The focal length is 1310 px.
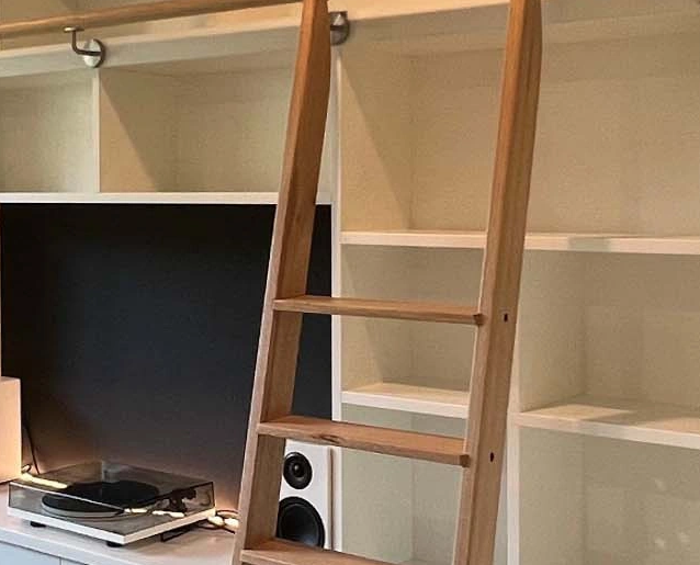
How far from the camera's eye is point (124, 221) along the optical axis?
332 centimetres

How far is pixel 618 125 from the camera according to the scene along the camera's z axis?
8.33 ft

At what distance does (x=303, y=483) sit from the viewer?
2.63 meters

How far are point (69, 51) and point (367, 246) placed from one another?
0.94 meters

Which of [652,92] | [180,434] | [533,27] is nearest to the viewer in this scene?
[533,27]

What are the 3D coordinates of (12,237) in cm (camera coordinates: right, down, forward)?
(-93, -13, 358)

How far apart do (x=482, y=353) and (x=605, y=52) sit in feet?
2.71

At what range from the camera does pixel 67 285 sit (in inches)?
136

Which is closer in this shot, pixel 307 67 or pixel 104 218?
pixel 307 67

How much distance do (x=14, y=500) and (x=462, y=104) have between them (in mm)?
1353

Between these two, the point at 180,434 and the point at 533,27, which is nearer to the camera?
the point at 533,27

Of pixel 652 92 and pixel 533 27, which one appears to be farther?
pixel 652 92

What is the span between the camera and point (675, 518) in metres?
2.46

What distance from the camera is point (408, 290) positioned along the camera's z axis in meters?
2.73

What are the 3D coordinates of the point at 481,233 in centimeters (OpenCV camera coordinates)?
(24, -9, 251)

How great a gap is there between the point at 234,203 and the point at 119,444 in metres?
0.90

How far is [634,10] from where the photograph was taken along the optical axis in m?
2.23

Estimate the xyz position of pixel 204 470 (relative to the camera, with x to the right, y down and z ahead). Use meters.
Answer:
(-0.36, 0.46, 3.17)

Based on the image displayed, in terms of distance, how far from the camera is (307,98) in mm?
2278

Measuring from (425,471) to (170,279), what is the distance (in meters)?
0.88

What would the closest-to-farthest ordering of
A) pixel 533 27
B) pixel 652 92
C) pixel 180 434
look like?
pixel 533 27, pixel 652 92, pixel 180 434

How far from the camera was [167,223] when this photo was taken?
323 centimetres

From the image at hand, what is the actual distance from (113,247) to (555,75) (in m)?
1.28
